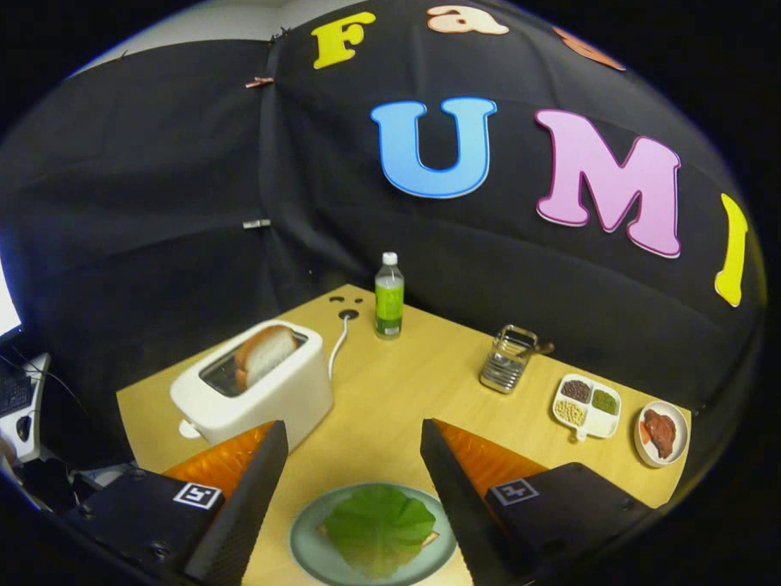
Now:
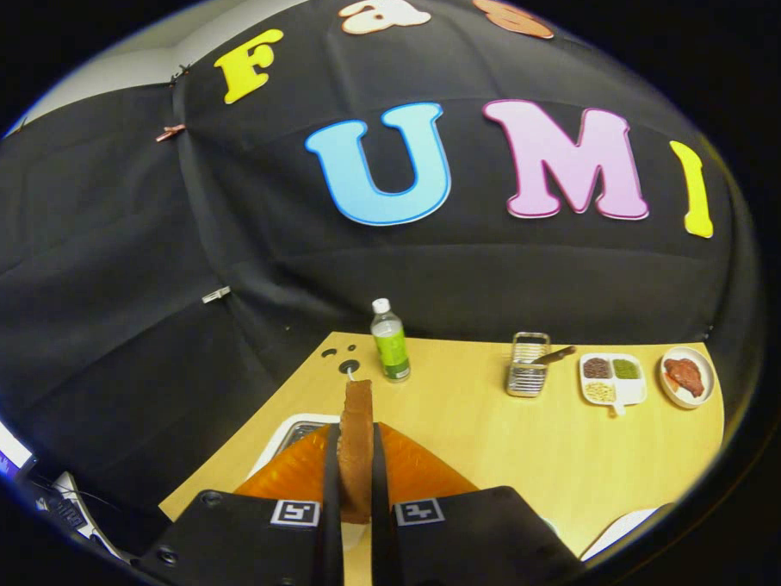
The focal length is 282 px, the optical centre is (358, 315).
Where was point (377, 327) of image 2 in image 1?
[381, 279]
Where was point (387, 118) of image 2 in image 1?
[446, 105]
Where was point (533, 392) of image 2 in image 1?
[504, 388]
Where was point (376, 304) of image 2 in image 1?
[386, 256]
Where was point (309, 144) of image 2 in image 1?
[374, 114]
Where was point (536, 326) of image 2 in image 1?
[531, 328]
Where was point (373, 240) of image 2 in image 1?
[405, 207]
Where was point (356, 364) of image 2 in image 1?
[354, 314]
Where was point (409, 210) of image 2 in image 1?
[444, 187]
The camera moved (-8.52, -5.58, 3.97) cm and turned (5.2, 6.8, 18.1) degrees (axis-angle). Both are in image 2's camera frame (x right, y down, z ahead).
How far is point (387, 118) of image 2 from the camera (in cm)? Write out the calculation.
In image 1: (446, 105)
Lens distortion: too large to triangulate
Estimated depth ≈ 46.0 cm
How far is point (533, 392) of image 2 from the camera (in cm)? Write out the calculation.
In image 1: (504, 388)
Lens distortion: too large to triangulate
Estimated depth ≈ 43.8 cm
